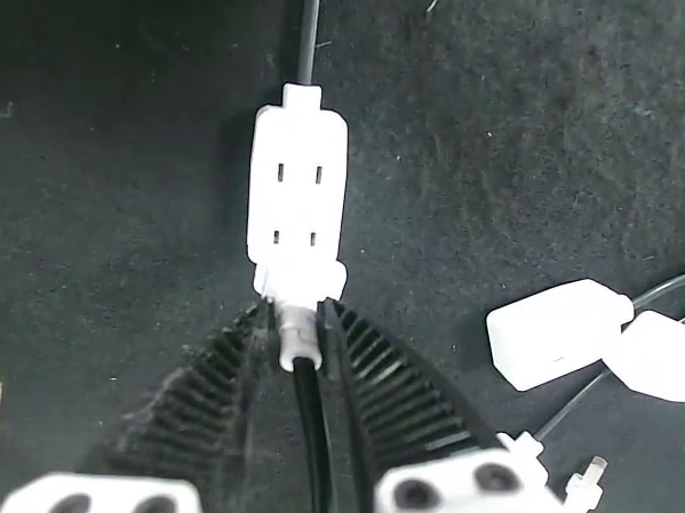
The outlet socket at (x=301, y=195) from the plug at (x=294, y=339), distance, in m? 0.050m.
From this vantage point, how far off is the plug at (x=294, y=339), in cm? 12.4cm.
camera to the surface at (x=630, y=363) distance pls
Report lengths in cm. 21.1cm.
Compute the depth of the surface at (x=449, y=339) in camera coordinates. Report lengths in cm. 21.4cm.
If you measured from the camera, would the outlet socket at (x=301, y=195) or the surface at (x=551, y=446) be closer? The outlet socket at (x=301, y=195).
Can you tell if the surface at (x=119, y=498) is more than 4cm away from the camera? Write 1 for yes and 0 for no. 1
